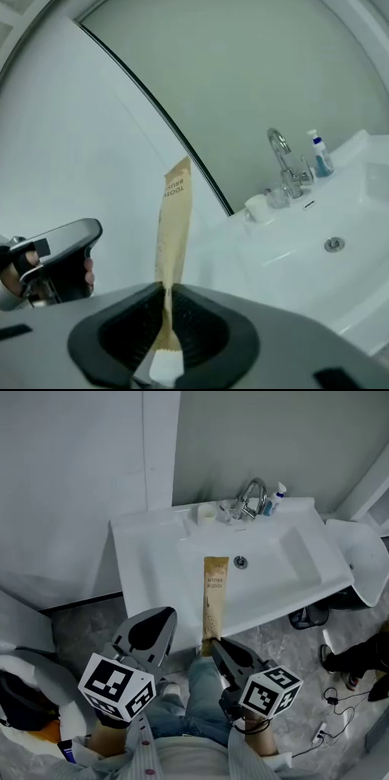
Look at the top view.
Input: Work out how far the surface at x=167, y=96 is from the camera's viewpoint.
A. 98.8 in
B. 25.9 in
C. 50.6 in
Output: B. 25.9 in
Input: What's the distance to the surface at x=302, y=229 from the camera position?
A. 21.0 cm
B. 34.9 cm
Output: B. 34.9 cm
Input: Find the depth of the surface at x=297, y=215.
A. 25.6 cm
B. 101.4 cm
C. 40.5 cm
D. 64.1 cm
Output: C. 40.5 cm
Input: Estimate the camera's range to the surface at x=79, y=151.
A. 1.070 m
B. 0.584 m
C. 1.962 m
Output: B. 0.584 m
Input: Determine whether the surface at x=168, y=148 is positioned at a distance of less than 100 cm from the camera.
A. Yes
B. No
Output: A. Yes
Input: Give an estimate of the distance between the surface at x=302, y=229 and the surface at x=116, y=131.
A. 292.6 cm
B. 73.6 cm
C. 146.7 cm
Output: B. 73.6 cm
